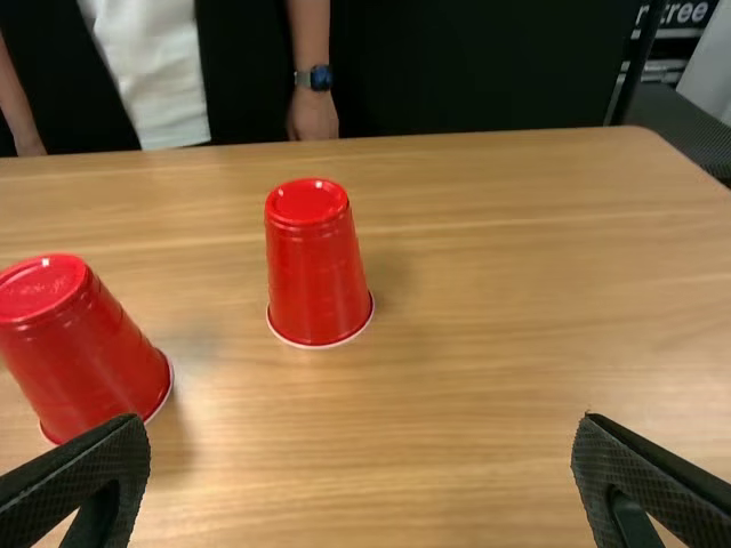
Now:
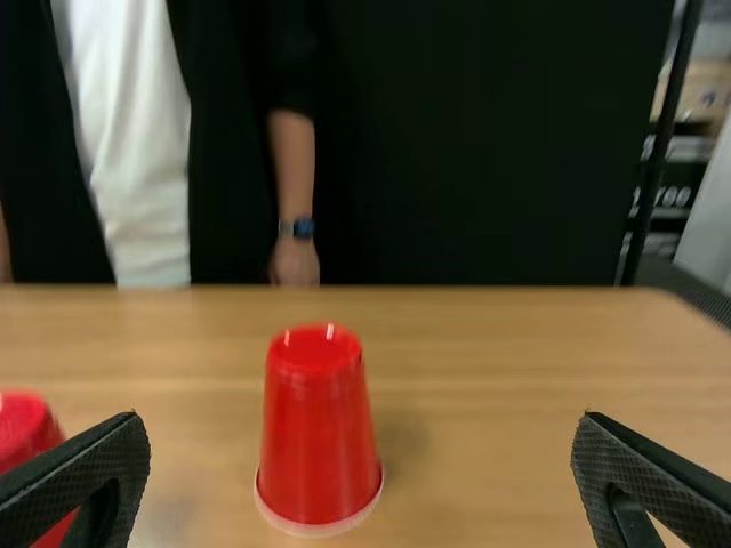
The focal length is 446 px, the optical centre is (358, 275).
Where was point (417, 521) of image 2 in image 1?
[401, 337]
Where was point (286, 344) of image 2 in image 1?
[280, 200]
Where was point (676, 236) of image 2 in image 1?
[682, 63]
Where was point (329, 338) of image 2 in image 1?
[318, 192]
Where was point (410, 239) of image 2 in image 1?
[396, 82]
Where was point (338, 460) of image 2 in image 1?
[334, 294]
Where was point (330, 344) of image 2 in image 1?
[320, 197]
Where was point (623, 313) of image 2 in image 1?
[601, 152]
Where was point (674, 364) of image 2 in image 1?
[639, 199]
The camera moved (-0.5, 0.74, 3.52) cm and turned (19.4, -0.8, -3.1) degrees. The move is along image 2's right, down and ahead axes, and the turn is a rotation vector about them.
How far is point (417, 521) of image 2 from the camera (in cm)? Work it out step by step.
In image 1: (401, 337)
Lens distortion: small
Without the rotation = (401, 337) rotated by (-19.4, 0.8, 3.1) degrees = (404, 508)
Shift in x = 404 - 417 = -13 px
Pixels from centre = 404 - 358 = 46 px
Depth = (focal length * move right - pixels from centre * move ahead) / shift = (446 * (-0.5) - 46 * 3.52) / (-13) = (-223 - 161.92) / (-13) = -384.92 / (-13) = 29.6 cm
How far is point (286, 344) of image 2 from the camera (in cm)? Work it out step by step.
In image 1: (280, 200)
Lens distortion: small
Without the rotation = (280, 200) rotated by (-19.4, 0.8, 3.1) degrees = (287, 348)
Shift in y = 348 - 344 = 4 px, too small to triangulate
Estimated depth ~ 29.7 cm
